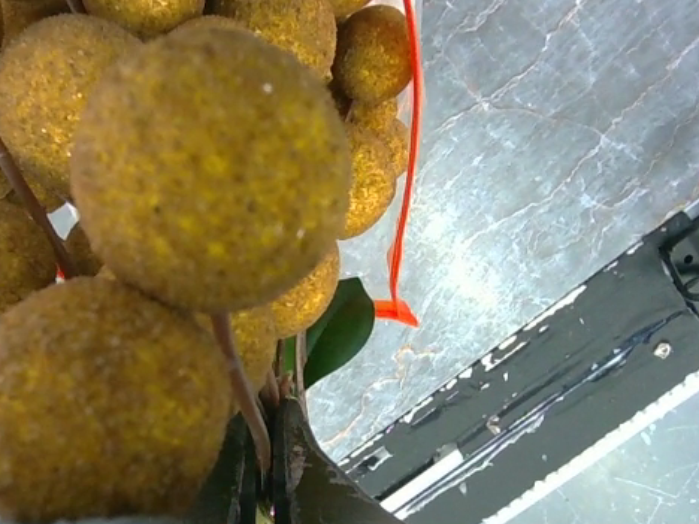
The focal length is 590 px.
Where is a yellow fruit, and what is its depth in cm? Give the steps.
Pixel: (212, 215)
Edges: (210, 30), (210, 311)
Span in the image = 311 − 30 = 281 px
Actual span ≈ 2.7 cm
Depth = focal length × actual span / span in the image = 590 × 2.7 / 281 = 5.7 cm
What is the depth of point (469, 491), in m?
0.430
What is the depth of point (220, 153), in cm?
5.3
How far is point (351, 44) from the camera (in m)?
0.117
